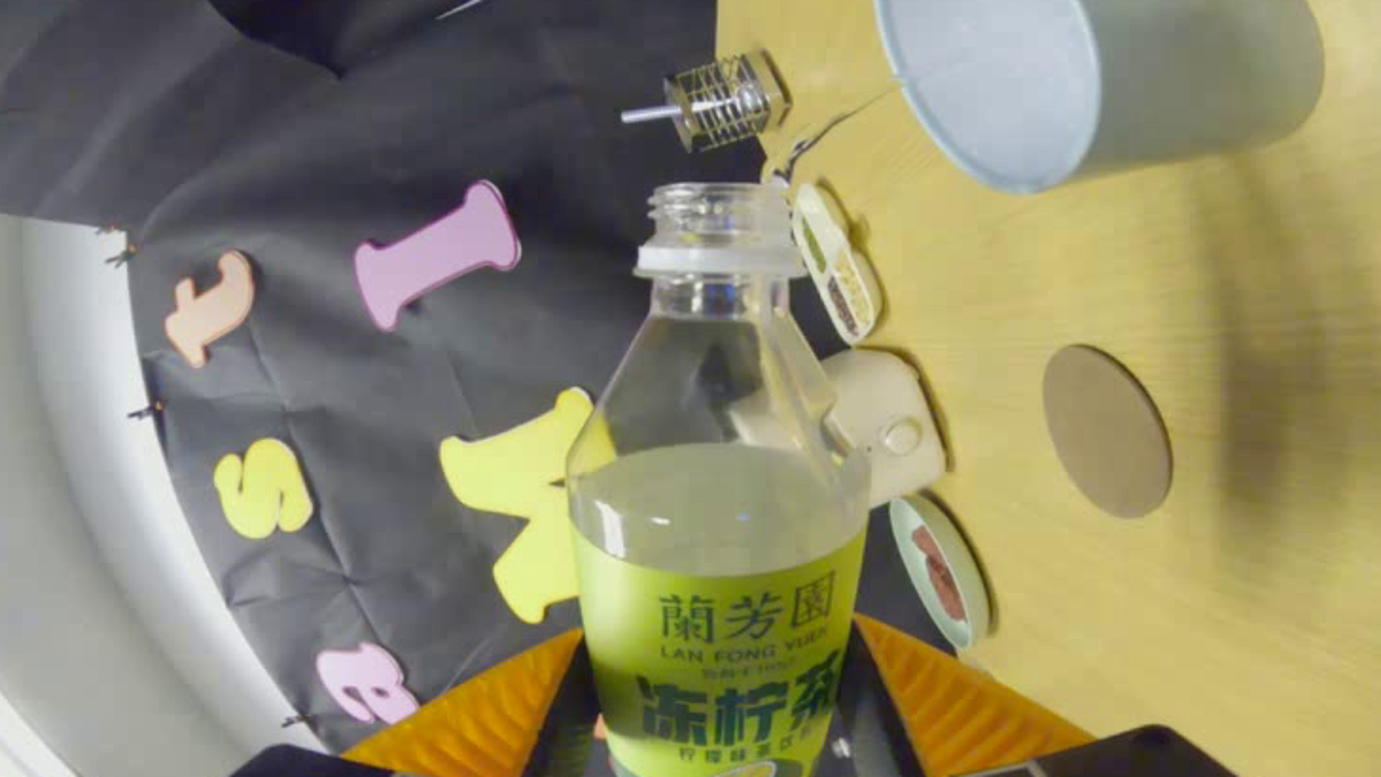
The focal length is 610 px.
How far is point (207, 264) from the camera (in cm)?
80.8
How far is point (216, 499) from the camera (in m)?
0.843
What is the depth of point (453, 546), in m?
0.857
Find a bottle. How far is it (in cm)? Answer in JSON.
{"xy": [717, 472], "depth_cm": 9.6}
